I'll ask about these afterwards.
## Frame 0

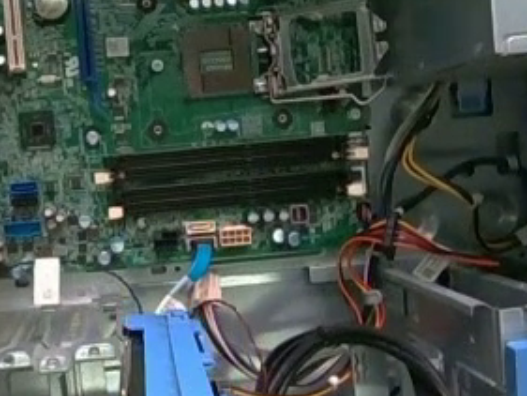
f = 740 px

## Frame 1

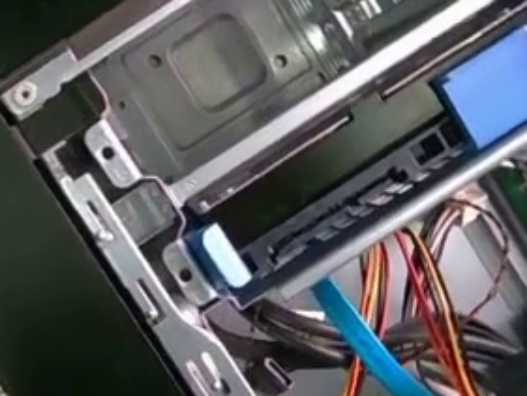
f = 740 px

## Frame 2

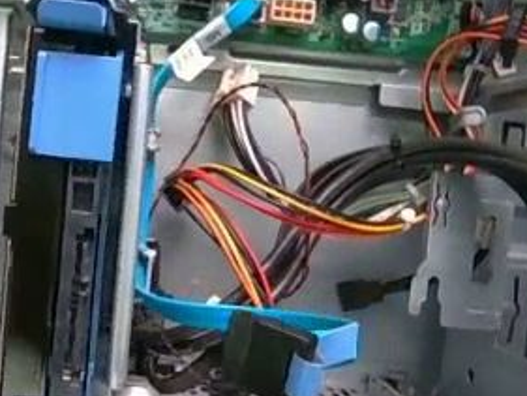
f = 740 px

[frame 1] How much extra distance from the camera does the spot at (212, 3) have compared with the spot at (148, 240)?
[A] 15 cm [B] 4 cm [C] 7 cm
A
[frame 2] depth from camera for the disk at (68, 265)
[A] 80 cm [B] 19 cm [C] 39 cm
B
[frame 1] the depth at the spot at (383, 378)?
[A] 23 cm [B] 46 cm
A
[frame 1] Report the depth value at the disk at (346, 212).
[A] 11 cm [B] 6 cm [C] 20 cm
C
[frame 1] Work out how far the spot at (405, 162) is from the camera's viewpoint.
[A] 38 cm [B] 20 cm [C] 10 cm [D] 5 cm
B
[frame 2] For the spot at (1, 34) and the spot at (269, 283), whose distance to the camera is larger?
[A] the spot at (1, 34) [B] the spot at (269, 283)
B
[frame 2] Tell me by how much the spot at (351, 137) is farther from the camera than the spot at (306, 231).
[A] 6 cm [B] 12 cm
A
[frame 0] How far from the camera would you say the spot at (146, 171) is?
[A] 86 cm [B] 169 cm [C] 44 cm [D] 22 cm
C
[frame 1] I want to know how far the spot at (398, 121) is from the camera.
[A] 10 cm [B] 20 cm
B
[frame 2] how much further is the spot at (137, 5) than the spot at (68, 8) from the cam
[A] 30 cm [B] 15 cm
B
